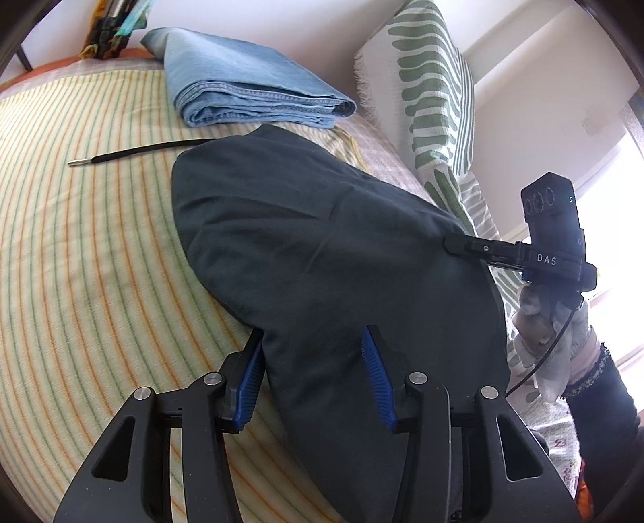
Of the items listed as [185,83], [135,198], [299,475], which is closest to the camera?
[299,475]

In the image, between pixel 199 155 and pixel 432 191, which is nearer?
pixel 199 155

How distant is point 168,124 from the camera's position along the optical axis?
157 millimetres

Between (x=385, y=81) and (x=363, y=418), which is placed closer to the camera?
(x=363, y=418)

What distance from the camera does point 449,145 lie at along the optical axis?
17.16 inches

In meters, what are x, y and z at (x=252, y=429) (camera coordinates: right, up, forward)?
(-0.033, -0.082, 0.100)

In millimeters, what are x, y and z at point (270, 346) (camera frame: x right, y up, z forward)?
(-21, -36, 102)

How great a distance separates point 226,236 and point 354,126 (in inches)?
15.20

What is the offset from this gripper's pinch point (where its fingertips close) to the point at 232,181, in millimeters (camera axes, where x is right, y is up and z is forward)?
(-51, 83, 4)

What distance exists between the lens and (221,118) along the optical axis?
187 mm

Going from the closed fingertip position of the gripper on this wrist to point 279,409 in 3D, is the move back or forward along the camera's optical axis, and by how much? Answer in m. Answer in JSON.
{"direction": "back", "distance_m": 0.030}

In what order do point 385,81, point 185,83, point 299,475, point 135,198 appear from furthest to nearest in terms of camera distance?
point 385,81 → point 185,83 → point 135,198 → point 299,475

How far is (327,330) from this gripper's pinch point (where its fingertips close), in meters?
0.015

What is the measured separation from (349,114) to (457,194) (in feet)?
0.994

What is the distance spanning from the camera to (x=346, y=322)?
12.3 centimetres

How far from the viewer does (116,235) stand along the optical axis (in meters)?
0.103

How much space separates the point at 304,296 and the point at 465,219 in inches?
18.87

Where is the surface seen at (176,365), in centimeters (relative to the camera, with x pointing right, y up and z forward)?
(-6.7, -4.8, 9.6)

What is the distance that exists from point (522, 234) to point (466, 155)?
60.0 cm

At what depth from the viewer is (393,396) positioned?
2.66 inches

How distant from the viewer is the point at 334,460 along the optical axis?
8.8 cm

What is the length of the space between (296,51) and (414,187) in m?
0.423

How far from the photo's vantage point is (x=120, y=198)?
4.40 inches

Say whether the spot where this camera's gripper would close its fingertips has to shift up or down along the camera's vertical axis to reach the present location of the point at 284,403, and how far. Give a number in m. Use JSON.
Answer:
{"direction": "down", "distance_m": 0.028}

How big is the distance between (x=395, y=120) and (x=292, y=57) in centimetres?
28.6

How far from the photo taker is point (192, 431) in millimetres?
48
